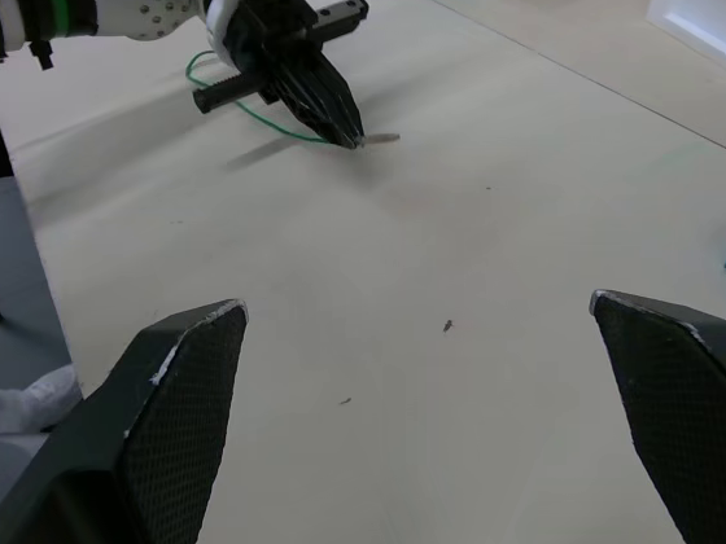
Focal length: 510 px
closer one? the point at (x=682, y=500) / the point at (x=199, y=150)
I'd say the point at (x=682, y=500).

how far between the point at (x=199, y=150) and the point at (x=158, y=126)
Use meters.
~0.06 m

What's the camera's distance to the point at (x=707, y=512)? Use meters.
Approximately 0.07 m.

